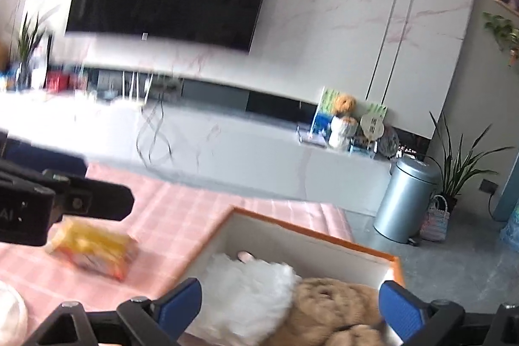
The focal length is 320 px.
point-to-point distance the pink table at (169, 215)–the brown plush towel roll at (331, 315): 13.7 inches.
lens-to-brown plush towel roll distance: 11.5 inches.
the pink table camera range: 20.5 inches.
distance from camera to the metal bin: 58.6 inches.
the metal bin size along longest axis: 17.1 inches.
